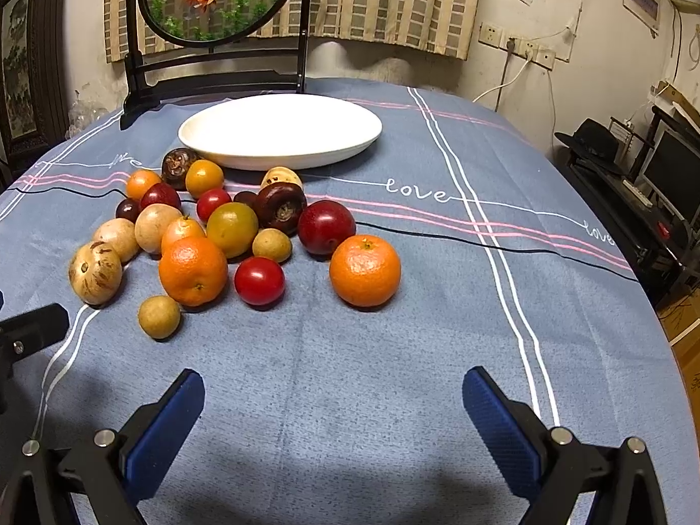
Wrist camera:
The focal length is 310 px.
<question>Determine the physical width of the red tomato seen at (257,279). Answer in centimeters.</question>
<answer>roughly 3.1 cm</answer>
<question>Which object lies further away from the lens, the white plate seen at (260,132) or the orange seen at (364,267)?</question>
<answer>The farther one is the white plate.</answer>
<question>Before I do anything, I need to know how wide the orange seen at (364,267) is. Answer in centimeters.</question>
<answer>Probably around 4.3 cm.</answer>
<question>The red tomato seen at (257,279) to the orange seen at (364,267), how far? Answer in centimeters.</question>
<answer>Roughly 6.4 cm.</answer>
